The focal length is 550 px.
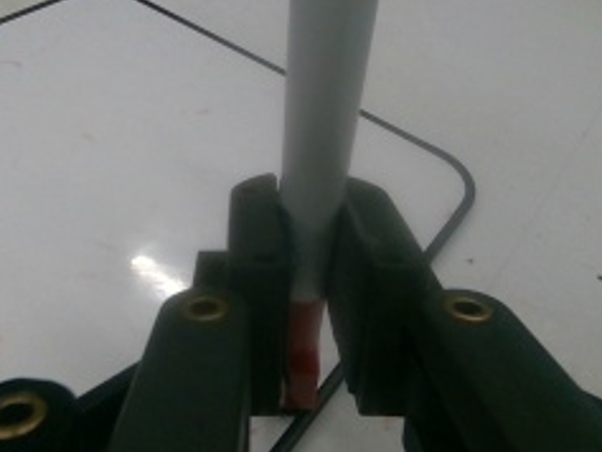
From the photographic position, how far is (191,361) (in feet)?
0.203

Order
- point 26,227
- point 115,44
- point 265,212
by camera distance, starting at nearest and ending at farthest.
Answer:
point 265,212 → point 26,227 → point 115,44

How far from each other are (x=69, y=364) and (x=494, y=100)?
0.201m

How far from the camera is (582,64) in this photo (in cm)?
27.8

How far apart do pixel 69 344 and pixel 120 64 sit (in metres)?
0.127

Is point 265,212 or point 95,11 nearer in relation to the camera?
point 265,212

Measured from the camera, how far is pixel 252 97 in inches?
8.55

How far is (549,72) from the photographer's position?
0.882 ft

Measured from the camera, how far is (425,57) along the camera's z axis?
0.861 ft

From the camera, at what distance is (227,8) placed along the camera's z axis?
0.268m

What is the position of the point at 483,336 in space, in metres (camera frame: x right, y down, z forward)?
(0.022, 0.013, 0.068)

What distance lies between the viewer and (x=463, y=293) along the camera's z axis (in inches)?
2.99

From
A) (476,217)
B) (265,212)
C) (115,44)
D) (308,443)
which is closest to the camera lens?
(265,212)

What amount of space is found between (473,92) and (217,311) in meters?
0.208

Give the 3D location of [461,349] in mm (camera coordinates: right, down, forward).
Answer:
(18, 14, 66)

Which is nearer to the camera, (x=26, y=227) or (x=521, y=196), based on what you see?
(x=26, y=227)

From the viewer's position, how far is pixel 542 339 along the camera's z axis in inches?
6.57

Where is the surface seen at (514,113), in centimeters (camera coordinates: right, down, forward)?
(9.1, -4.9, 24.2)

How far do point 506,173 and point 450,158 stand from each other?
0.075ft

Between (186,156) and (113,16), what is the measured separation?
10.0 cm

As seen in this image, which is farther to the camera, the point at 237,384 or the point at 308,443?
the point at 308,443

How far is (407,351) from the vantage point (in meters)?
0.077

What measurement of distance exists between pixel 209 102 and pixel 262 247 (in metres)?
0.144
